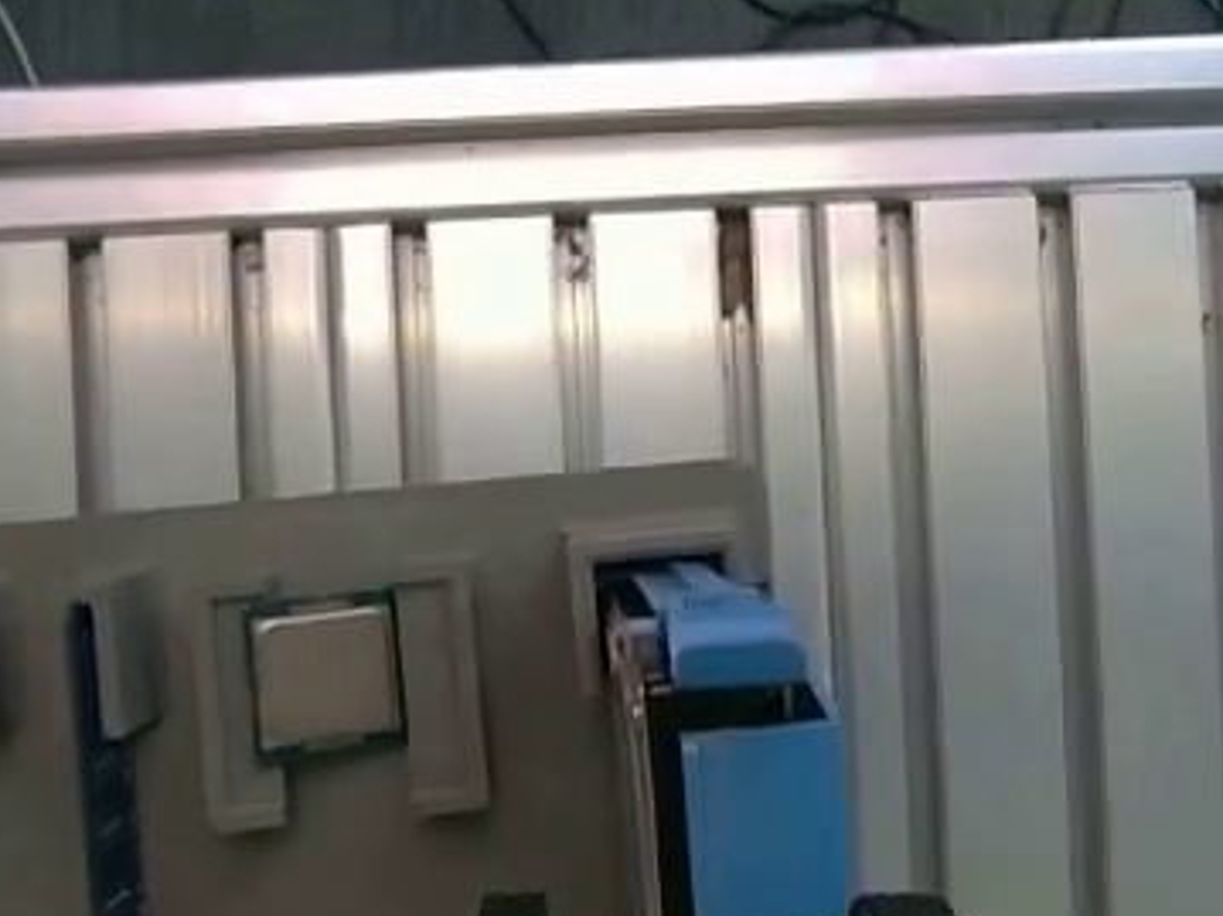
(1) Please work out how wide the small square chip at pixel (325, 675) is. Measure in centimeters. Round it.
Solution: 3
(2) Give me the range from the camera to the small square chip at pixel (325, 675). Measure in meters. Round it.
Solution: 0.31
